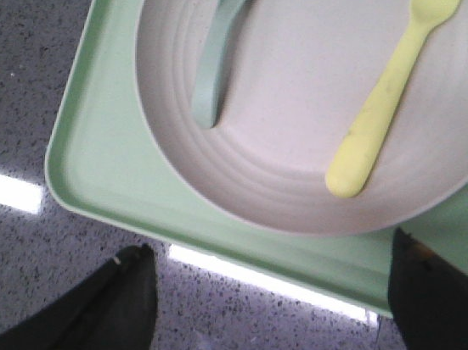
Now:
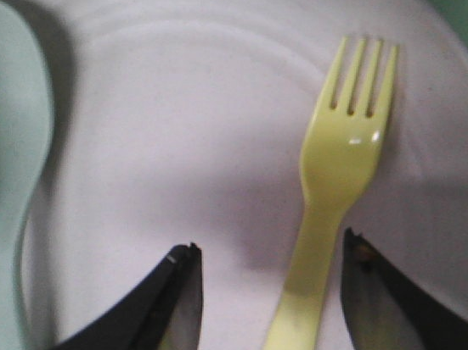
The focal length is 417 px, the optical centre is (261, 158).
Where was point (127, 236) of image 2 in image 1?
[289, 38]
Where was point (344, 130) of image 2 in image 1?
out of view
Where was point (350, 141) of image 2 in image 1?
out of view
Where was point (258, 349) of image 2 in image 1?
[355, 117]
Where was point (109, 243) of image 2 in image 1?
[276, 42]
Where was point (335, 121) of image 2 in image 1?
out of view
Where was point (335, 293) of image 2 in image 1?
[414, 83]
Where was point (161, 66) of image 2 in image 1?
out of view
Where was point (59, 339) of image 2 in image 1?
[229, 96]
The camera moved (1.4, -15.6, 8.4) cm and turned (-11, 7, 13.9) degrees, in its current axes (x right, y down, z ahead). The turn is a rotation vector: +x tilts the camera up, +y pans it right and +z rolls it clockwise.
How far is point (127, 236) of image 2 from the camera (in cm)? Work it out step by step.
Match in image 1: (289, 38)
Lens distortion: small
Without the rotation = (289, 38) rotated by (11, -7, -13.9) degrees = (196, -52)
Disparity in y = -52 − 236 = -288 px
Pixels from centre = -52 − 158 = -210 px
Depth = (focal length × move down − pixels from centre × move ahead) / disparity = (417 × (-15.6) − (-210) × 8.4) / (-288) = (-6505.2 − (-1764)) / (-288) = -4741.2 / (-288) = 16.5 cm
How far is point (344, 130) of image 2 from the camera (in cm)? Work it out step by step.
Match in image 1: out of view, so can't triangulate
Estimated depth ≈ 14.3 cm
